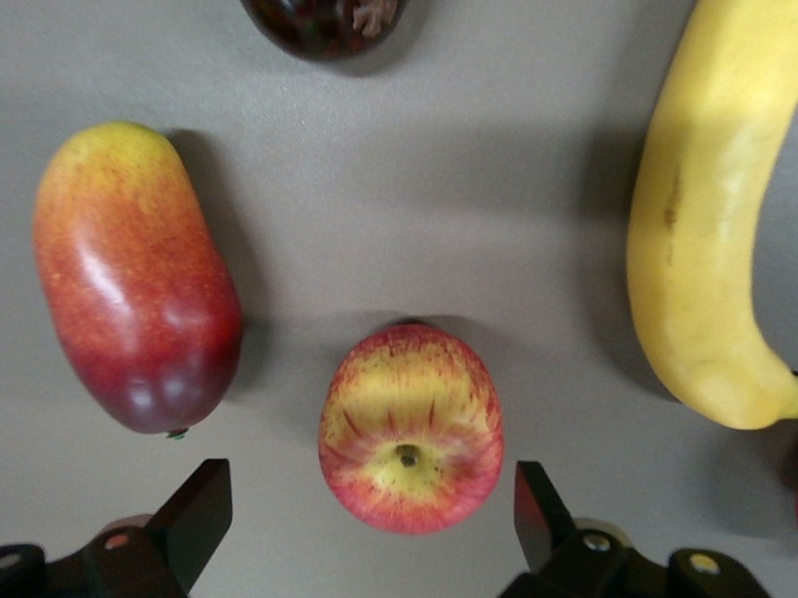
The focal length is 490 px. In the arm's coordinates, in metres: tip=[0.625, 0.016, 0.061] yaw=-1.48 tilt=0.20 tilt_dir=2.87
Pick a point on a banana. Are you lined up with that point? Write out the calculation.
Banana: at (721, 118)
Where the gripper would land: (374, 478)
Error right in the image ≈ 0.111 m
Error up in the image ≈ 0.117 m
Image right, in the arm's axes = (cos(yaw), sin(yaw)) = (cos(-1.48), sin(-1.48)) = (0.091, -0.996)
Image up, in the arm's axes = (-sin(yaw), cos(yaw)) = (0.996, 0.091)
Move = error right × image right + error up × image up = 0.111 × (0.091, -0.996) + 0.117 × (0.996, 0.091) = (0.127, -0.100) m
Target = tip + move = (0.625, 0.016) + (0.127, -0.100) = (0.752, -0.084) m
Distance to move = √(0.127² + (-0.100)²) = 0.162 m
Lined up (within 0.02 m)? 0.162 ≥ 0.02, so no
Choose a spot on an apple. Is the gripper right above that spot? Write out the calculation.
Apple: at (412, 435)
Where the gripper would land: (374, 478)
Error right in the image ≈ 0.014 m
Error up in the image ≈ 0.019 m
Image right, in the arm's axes = (cos(yaw), sin(yaw)) = (cos(-1.48), sin(-1.48)) = (0.091, -0.996)
Image up, in the arm's axes = (-sin(yaw), cos(yaw)) = (0.996, 0.091)
Move = error right × image right + error up × image up = 0.014 × (0.091, -0.996) + 0.019 × (0.996, 0.091) = (0.020, -0.012) m
Target = tip + move = (0.625, 0.016) + (0.020, -0.012) = (0.645, 0.004) m
Distance to move = √(0.020² + (-0.012)²) = 0.023 m
Lined up (within 0.02 m)? 0.023 ≥ 0.02, so no
